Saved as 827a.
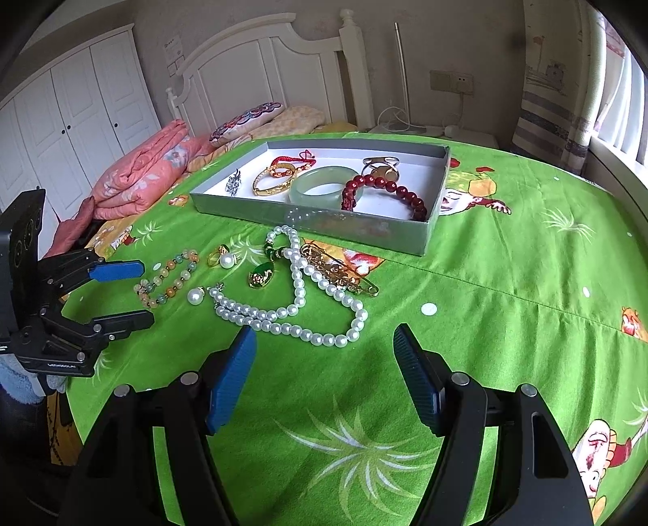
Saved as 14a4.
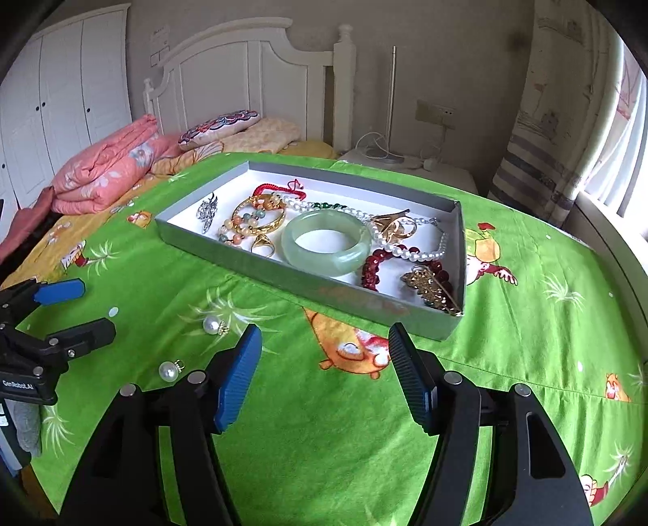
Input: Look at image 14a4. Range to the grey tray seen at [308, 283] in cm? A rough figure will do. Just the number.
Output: 17
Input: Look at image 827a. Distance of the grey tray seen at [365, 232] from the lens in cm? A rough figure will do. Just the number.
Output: 19
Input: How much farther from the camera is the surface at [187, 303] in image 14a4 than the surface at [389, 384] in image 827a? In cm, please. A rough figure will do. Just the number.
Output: 6
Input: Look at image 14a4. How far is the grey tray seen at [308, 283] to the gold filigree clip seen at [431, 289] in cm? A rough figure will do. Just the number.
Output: 9
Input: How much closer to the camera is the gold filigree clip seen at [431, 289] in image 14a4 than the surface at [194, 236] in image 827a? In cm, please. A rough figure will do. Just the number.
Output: 10
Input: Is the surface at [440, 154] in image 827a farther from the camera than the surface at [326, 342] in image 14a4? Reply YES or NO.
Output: YES.
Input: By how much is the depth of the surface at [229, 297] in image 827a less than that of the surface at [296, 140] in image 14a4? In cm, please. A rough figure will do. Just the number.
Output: 83
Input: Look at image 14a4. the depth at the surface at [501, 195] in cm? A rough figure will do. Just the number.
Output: 59
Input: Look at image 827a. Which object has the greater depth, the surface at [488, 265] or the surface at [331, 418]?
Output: surface at [488, 265]
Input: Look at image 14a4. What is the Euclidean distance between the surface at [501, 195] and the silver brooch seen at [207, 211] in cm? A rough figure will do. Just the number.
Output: 76
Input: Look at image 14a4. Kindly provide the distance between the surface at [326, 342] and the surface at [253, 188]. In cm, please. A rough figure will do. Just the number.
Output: 25
